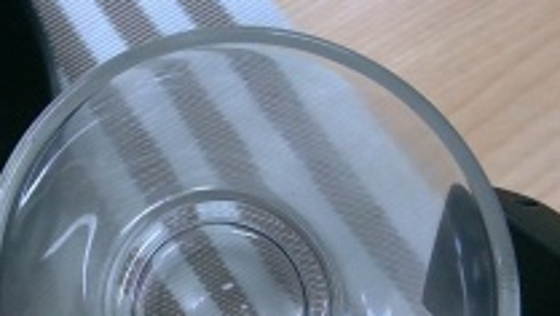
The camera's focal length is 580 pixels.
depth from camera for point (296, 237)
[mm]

152

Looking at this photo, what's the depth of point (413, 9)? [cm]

20.6

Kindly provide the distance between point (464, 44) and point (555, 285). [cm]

13.5

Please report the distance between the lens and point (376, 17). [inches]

8.0

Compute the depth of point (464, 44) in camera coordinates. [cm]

20.4

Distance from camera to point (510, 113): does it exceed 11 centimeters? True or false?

true

